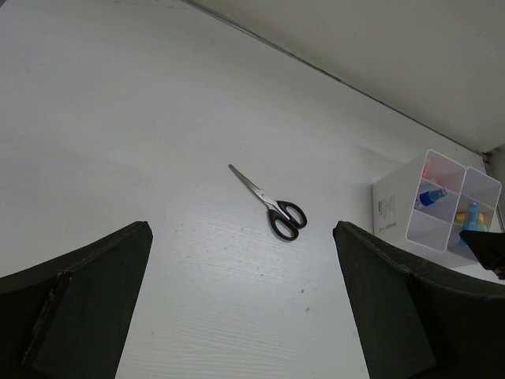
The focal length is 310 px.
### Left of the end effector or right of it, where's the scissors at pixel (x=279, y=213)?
right

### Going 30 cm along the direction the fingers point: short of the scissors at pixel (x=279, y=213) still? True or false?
false

